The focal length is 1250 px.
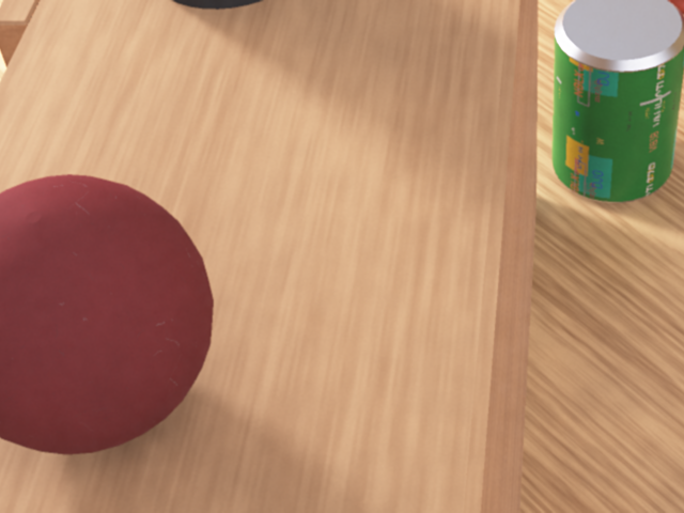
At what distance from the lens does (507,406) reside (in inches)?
16.70

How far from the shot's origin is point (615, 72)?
0.676 m

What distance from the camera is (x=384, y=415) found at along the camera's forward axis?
314mm

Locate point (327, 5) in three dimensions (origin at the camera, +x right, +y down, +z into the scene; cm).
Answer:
(-0.5, -8.6, 43.2)

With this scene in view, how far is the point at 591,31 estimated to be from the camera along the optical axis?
693 mm

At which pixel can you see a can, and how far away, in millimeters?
(617, 96), 688 millimeters

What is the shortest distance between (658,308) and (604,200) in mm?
84

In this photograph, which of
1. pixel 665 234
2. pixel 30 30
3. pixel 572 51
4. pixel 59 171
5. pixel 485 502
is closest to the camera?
pixel 485 502

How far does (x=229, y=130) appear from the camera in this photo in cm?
39.3

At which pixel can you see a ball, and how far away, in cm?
[70,314], 27.0 cm

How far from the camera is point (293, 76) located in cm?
40.8

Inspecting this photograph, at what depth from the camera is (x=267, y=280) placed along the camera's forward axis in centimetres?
34.9

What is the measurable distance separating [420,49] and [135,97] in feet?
0.310

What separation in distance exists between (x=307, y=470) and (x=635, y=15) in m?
0.469

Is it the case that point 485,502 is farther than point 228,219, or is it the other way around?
point 228,219

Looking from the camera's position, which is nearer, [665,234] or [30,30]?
[30,30]

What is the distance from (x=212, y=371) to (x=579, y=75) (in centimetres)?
41.8

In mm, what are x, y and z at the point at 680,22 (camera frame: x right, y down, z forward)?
(188, -130, 690)

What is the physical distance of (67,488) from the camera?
0.310 metres
